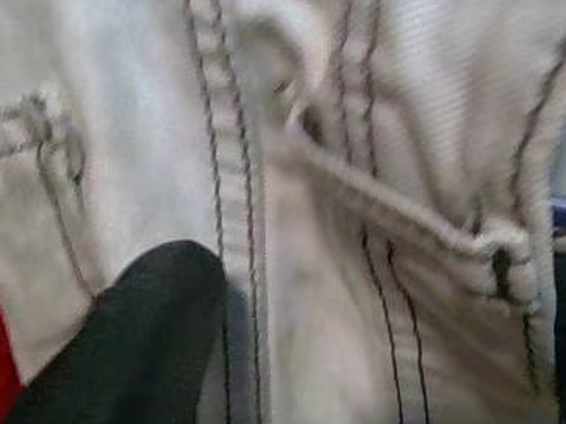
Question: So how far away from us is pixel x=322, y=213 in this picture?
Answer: 10.9 centimeters

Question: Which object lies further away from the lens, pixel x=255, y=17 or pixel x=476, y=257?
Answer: Pixel x=255, y=17

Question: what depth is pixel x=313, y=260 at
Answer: 11.3 centimeters

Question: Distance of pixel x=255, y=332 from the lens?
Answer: 11.6 centimeters

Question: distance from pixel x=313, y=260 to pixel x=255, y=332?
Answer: 1.7 centimeters

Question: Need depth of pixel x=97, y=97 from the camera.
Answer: 12.1 centimeters

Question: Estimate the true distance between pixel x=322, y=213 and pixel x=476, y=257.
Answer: 3.5 centimeters

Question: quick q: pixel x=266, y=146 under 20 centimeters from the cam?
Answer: Yes

